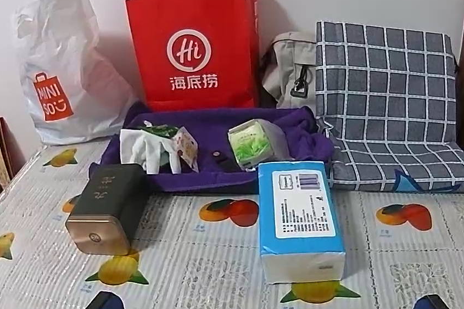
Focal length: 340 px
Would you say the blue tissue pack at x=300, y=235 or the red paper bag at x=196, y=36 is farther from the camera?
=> red paper bag
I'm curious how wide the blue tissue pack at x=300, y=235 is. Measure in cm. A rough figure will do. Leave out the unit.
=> 9
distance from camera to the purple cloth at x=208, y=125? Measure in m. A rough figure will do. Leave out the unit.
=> 0.64
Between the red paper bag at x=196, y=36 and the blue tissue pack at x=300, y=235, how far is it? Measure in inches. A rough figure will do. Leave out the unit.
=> 17
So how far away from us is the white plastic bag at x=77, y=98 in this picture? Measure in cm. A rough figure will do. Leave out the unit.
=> 55
